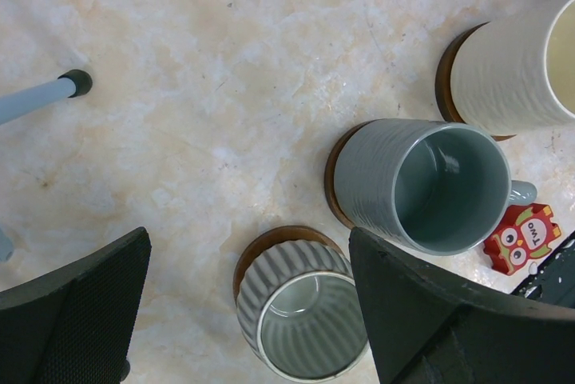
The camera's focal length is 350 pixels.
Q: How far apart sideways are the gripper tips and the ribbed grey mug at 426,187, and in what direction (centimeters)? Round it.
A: Right by 16 centimetres
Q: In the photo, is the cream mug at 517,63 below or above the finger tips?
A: Above
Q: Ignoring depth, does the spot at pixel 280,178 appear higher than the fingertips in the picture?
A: Yes
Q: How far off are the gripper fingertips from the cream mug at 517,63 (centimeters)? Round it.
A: 24 centimetres
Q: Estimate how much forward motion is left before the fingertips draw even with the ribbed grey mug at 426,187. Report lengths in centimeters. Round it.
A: 12 centimetres
